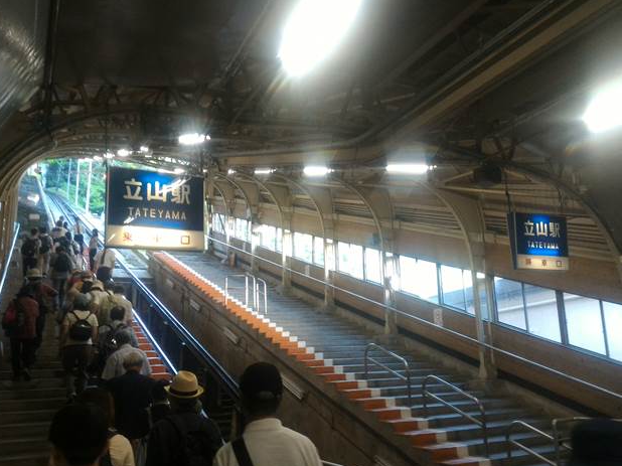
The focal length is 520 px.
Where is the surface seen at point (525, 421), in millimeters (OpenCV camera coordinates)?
(4002, 3505, 9522)

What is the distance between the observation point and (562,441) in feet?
21.8

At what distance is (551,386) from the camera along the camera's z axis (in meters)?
10.2

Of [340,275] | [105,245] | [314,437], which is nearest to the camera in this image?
[105,245]

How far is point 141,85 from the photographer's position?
737 cm

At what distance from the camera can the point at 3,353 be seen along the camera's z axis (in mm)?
9058

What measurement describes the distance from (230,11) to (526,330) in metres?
9.21

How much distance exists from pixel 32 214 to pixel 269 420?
2696cm

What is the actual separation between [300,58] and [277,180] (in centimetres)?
1361

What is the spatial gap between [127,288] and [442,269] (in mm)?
11664

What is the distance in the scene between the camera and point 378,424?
8289 millimetres

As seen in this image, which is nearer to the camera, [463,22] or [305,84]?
[463,22]

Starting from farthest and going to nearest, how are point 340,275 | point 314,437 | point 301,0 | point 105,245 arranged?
point 340,275
point 314,437
point 105,245
point 301,0

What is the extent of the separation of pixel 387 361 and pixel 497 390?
8.42 ft

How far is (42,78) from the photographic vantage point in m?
6.59

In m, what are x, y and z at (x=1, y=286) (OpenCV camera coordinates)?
(-6.91, 1.20, 11.75)

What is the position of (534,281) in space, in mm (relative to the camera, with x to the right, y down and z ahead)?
(4771, 1030, 10950)

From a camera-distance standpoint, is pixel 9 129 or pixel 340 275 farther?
pixel 340 275

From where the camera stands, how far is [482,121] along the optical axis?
7.81 m

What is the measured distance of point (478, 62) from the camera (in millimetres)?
5519

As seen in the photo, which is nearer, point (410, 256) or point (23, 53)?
point (23, 53)

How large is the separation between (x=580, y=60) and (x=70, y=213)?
31.3 m

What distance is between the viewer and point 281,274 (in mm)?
20359
